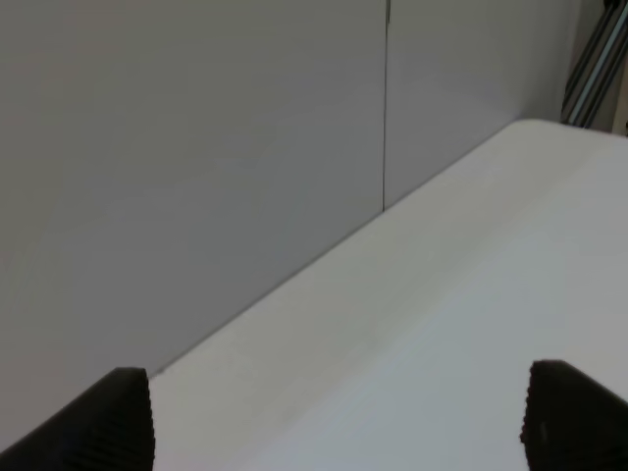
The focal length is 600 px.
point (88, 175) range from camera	0.350 m
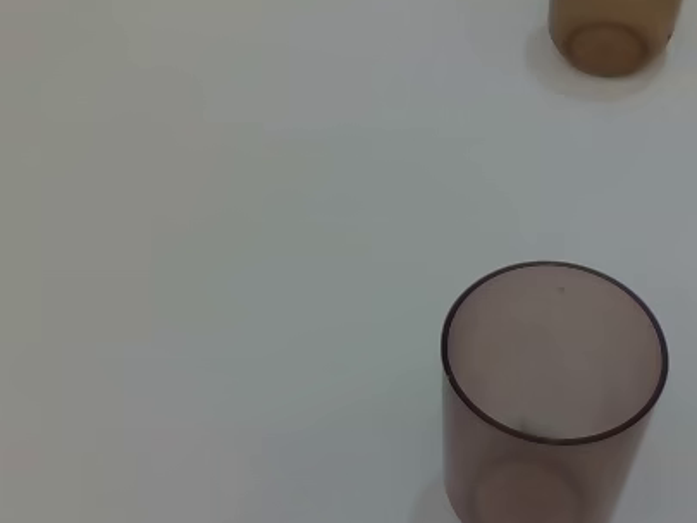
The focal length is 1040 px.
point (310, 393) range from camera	0.401 m
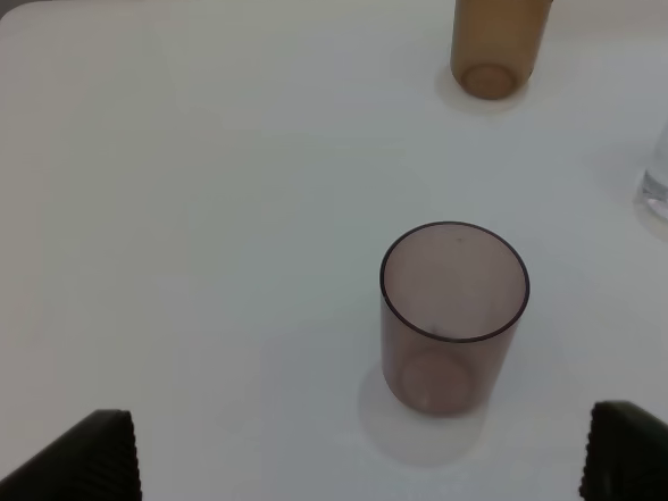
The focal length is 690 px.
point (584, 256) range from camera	0.420 m
